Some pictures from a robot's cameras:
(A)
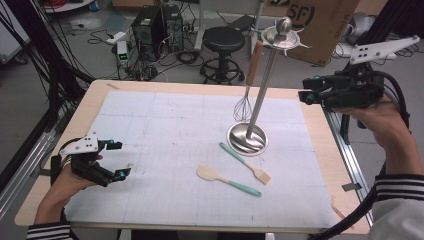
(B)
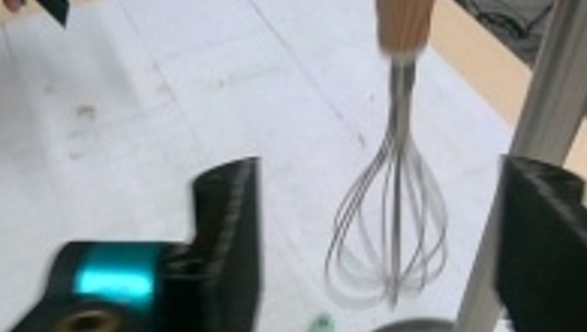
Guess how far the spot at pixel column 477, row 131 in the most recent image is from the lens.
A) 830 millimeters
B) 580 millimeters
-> B
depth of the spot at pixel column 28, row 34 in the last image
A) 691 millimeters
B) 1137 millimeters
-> A
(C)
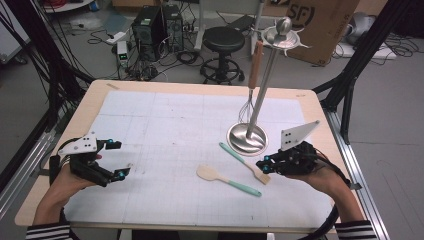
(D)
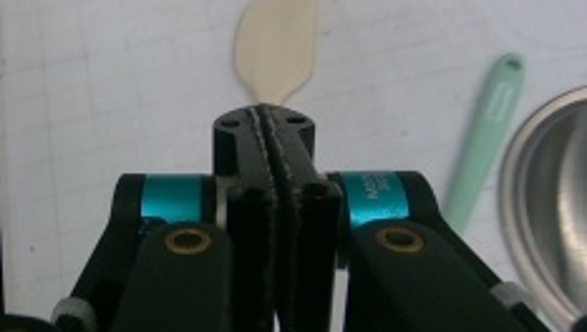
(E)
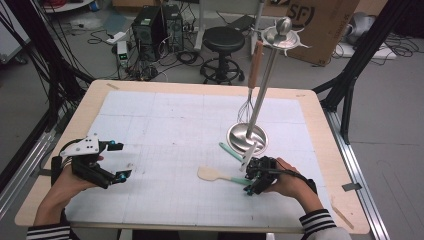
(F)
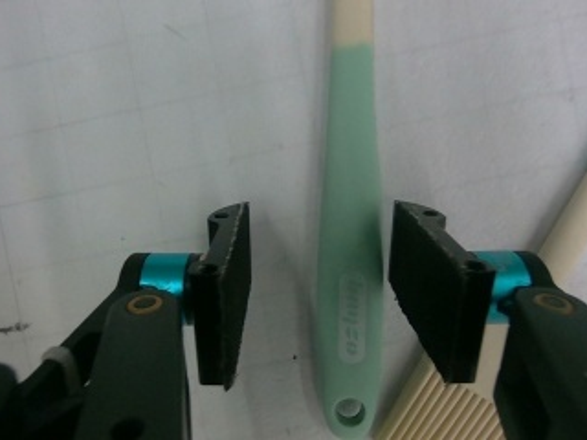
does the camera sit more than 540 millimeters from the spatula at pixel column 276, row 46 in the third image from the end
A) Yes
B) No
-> B
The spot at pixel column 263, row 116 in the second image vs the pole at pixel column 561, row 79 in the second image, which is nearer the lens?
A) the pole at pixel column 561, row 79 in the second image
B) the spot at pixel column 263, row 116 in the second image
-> A
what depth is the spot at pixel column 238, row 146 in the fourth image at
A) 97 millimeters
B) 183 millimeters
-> A
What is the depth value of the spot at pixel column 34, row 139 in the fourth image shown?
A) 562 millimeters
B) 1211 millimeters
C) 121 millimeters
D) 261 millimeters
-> D
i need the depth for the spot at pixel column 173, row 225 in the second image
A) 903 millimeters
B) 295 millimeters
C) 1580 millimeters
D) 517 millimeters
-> D
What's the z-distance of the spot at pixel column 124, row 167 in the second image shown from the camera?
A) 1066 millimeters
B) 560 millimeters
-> B
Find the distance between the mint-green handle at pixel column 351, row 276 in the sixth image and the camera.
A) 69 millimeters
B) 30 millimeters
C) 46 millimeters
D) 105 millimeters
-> D
